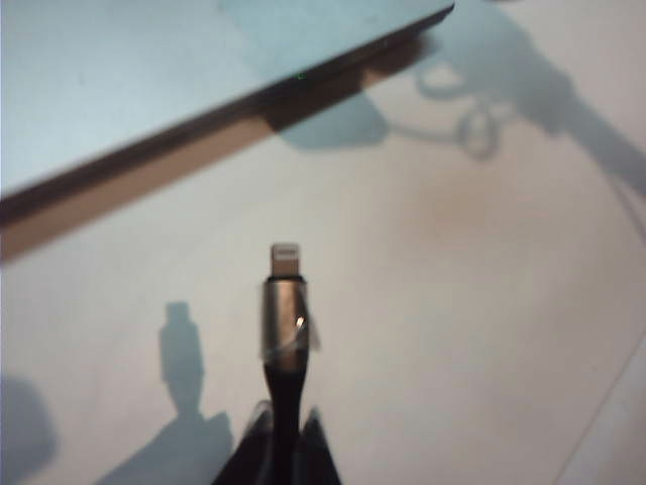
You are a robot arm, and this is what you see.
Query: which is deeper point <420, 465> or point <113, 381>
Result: point <420, 465>
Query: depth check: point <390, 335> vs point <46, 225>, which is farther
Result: point <390, 335>
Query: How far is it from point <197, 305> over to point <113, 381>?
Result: 32 mm
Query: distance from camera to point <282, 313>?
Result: 93 mm
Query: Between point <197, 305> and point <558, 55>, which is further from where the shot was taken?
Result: point <558, 55>
